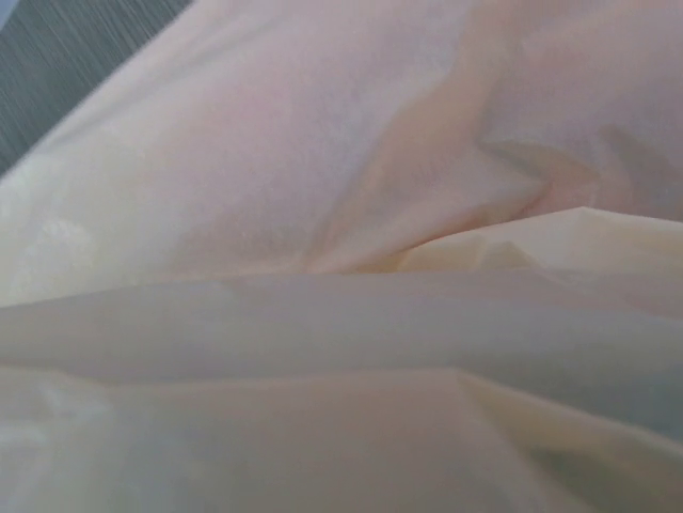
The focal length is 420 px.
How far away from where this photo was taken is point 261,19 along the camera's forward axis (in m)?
0.207

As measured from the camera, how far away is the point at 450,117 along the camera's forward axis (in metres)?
0.178

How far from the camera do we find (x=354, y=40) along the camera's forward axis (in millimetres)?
185

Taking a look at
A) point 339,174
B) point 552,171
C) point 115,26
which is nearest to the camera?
point 552,171

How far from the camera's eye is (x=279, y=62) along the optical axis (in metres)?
0.200

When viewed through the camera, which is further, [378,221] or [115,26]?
[115,26]

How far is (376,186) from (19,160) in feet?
0.840

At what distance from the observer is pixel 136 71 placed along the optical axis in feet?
0.799

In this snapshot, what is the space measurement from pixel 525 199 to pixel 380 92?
0.252 ft

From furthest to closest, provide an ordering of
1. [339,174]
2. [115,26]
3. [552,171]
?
[115,26] → [339,174] → [552,171]

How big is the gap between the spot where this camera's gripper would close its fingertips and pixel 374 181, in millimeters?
65

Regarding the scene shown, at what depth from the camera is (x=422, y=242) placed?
17.7 cm

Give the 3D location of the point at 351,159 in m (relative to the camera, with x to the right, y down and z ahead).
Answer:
(0.004, -0.043, 0.187)

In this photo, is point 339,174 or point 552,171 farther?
point 339,174

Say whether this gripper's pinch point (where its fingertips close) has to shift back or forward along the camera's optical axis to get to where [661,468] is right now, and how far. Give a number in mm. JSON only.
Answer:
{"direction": "back", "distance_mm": 111}

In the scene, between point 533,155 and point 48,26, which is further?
point 48,26

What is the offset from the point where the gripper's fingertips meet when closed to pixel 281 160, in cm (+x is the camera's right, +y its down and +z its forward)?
(-2.7, -6.4, 5.3)

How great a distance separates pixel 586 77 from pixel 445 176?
0.065 meters

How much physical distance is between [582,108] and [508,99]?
0.092 ft

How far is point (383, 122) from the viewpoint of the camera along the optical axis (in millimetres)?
181

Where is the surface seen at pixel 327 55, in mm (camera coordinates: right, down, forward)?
(-7, -92, 190)

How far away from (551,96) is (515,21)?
0.035 meters

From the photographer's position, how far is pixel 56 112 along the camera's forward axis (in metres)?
0.270

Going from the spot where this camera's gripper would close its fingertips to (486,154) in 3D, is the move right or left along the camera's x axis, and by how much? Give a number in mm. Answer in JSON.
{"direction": "right", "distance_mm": 63}

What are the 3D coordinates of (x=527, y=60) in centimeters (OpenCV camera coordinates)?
(7.5, -8.0, 16.9)

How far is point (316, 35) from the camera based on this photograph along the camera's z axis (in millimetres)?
191

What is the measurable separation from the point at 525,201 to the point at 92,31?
275 millimetres
